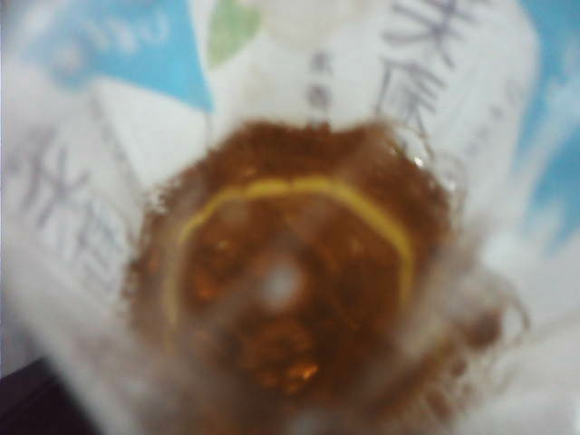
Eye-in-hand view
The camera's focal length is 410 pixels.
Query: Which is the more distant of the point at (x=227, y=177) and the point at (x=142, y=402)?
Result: It's the point at (x=227, y=177).
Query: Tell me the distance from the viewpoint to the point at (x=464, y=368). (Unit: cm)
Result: Close to 21 cm.
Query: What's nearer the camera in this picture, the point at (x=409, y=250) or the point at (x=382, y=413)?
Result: That's the point at (x=382, y=413).
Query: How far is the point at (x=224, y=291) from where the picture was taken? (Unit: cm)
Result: 20 cm.
